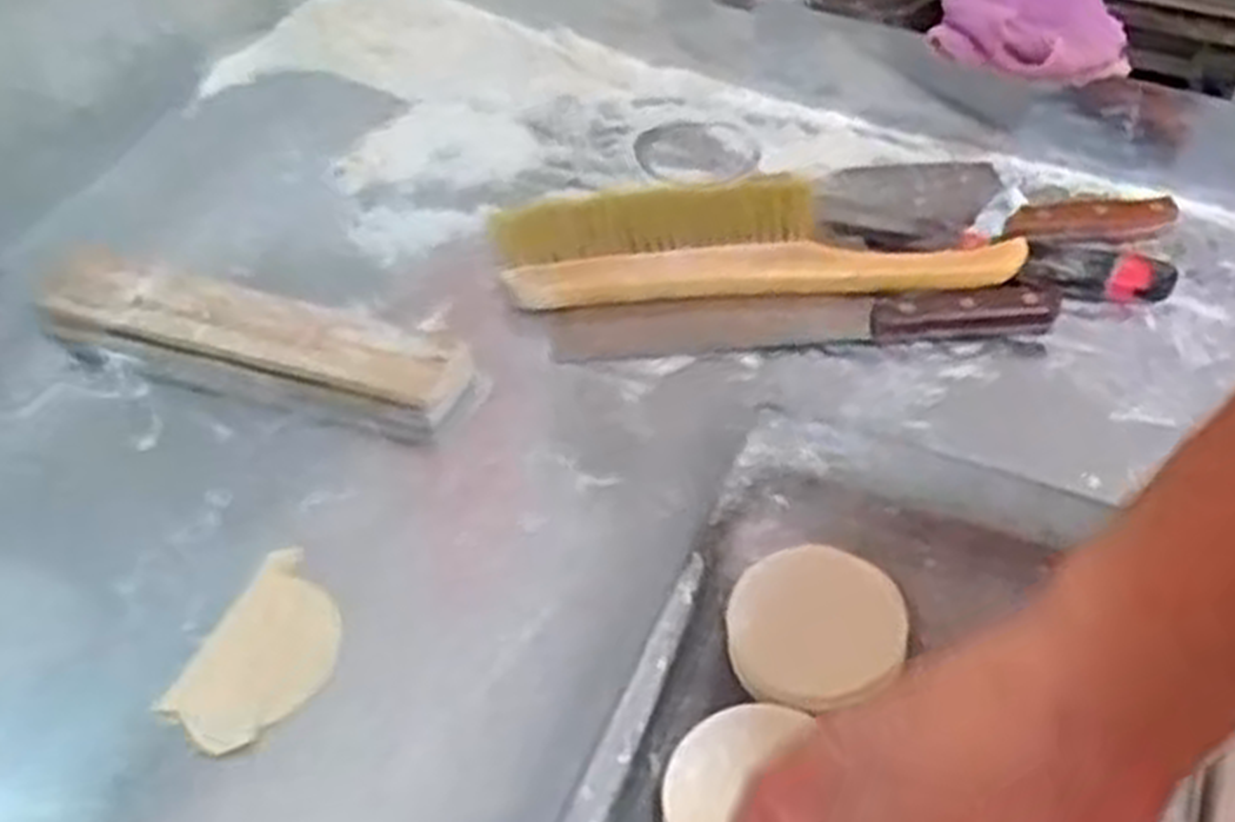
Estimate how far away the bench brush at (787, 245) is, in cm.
91.3
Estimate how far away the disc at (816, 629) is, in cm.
66.8
